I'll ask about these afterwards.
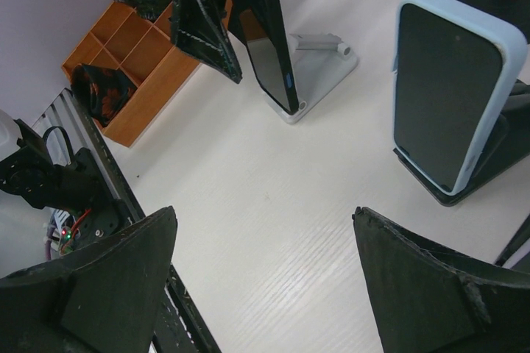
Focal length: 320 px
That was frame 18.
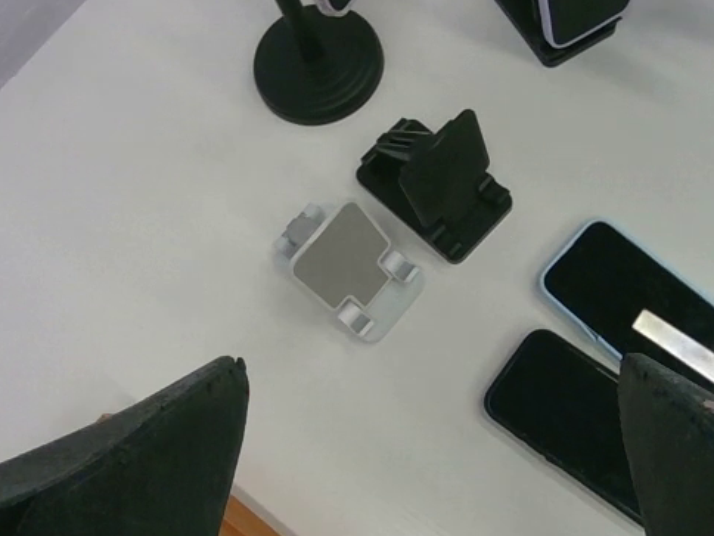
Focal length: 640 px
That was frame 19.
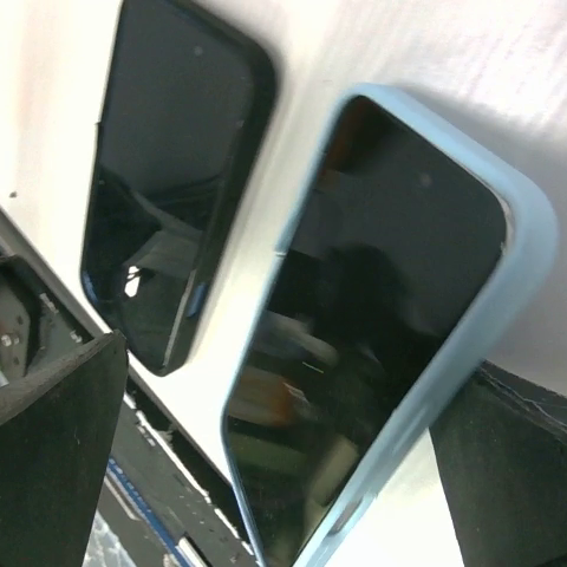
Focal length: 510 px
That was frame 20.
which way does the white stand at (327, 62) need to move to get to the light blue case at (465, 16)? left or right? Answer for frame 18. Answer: Right.
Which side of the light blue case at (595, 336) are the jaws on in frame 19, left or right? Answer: Left.
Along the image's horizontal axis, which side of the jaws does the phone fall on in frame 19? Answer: Right.
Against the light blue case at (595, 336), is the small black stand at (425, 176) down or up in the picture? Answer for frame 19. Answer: Up.
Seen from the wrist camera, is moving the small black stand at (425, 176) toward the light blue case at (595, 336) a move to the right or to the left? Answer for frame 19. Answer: Right.
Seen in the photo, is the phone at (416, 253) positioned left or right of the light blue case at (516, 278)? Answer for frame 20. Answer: Left.
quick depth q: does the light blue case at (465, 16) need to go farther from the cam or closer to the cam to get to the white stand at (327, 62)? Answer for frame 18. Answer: Farther.
